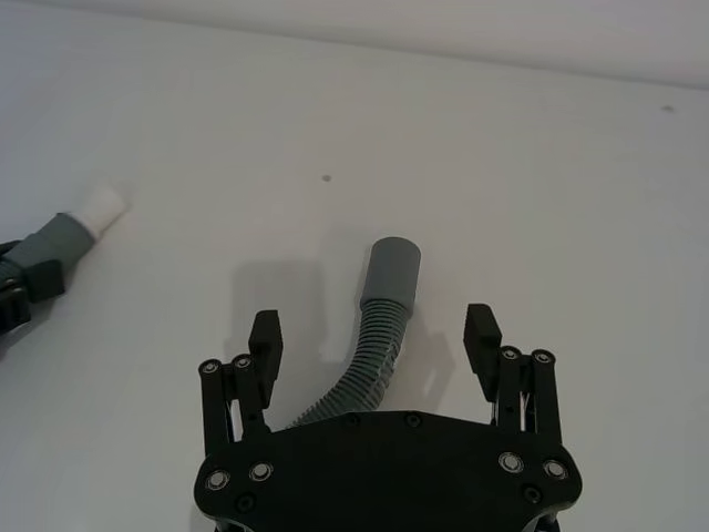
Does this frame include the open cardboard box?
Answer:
No.
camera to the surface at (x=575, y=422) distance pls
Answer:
22.3 centimeters.
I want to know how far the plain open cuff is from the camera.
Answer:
23.7 centimeters.
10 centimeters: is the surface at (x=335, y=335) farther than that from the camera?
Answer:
Yes.
